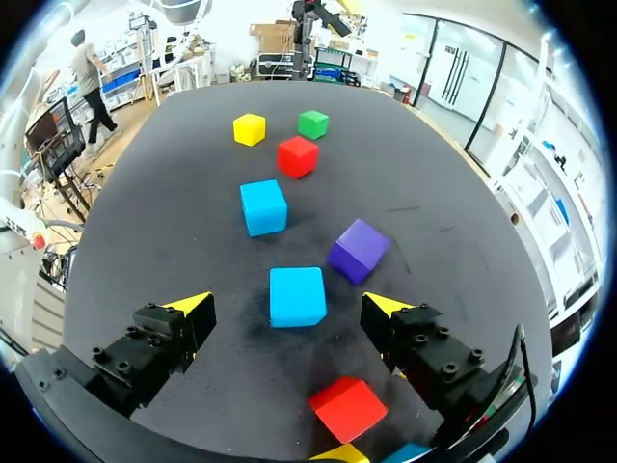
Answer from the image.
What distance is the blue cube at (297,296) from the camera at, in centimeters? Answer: 10.3
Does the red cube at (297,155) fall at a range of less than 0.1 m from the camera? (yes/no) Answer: No.
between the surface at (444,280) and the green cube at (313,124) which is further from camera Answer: green cube at (313,124)
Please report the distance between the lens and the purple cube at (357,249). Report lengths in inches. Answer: 5.0
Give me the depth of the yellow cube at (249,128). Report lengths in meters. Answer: 0.225
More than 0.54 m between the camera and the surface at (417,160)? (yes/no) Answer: No.
